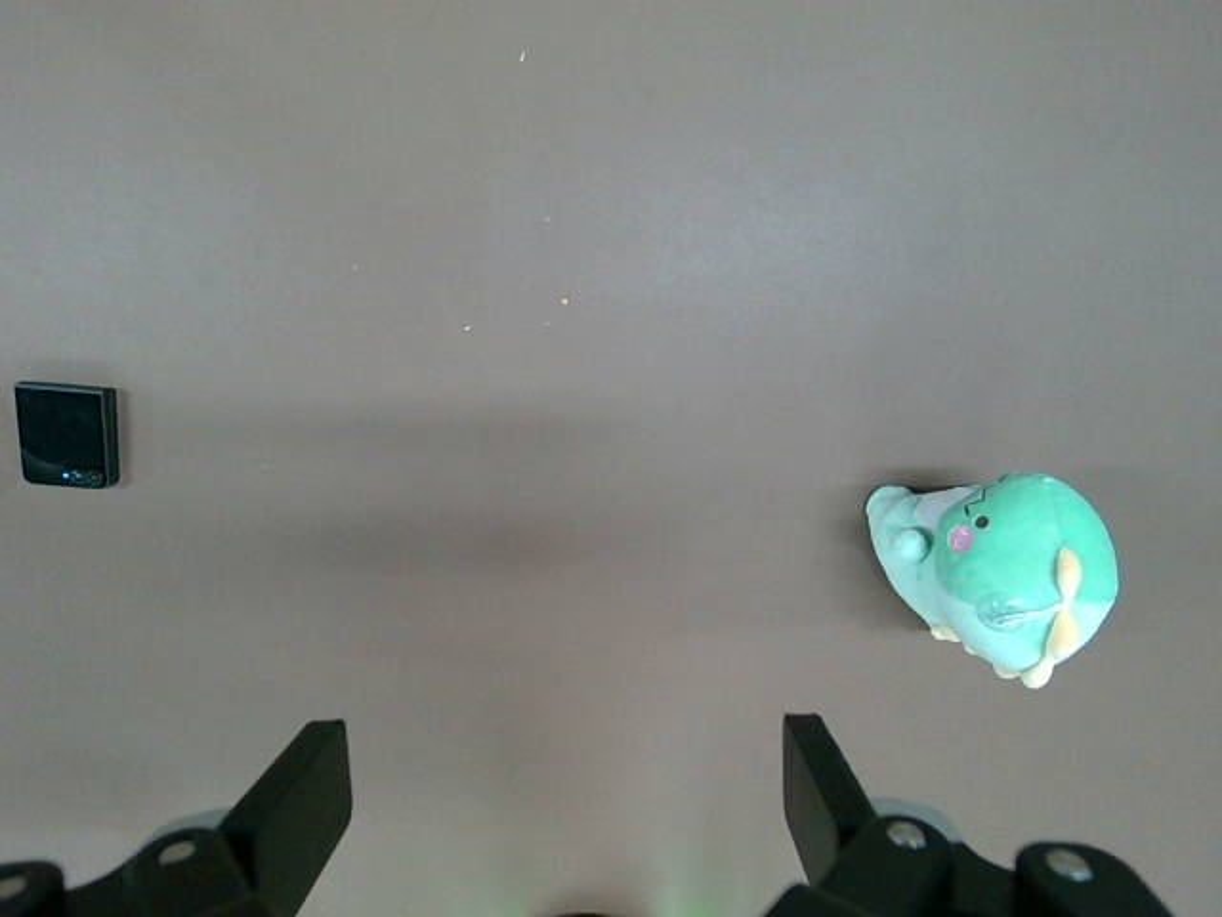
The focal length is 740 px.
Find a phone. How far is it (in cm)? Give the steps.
Pixel: (65, 421)
Edges: (67, 384), (67, 486)
Size in pixels = 486 - 384 = 102 px
Real size ≈ 8.4 cm
Distance from the camera = focal length * real size / size in pixels = 740 * 8.4 / 102 = 60.9 cm
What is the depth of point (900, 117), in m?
0.55
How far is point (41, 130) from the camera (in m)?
0.56
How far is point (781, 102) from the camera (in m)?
0.55
